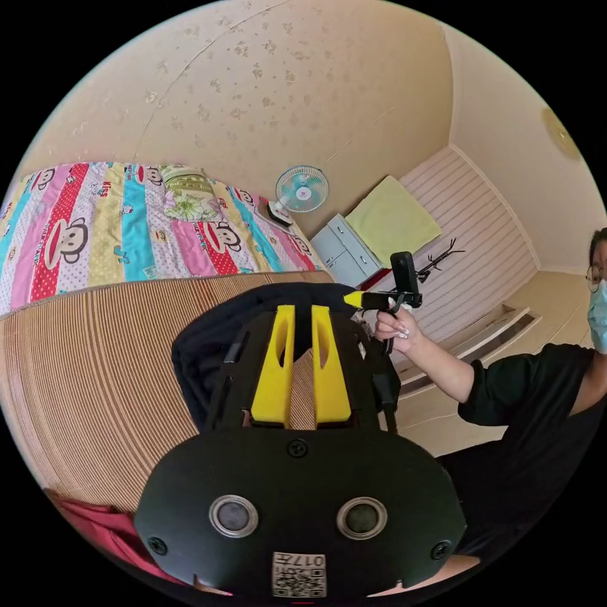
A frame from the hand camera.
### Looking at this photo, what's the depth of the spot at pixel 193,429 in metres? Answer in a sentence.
From the lens, the spot at pixel 193,429 is about 0.3 metres away.

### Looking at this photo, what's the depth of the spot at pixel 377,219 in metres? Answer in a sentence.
From the lens, the spot at pixel 377,219 is about 2.3 metres away.

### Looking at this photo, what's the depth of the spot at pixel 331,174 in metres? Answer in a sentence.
From the lens, the spot at pixel 331,174 is about 1.6 metres away.

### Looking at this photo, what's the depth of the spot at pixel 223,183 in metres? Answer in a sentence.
From the lens, the spot at pixel 223,183 is about 1.1 metres away.

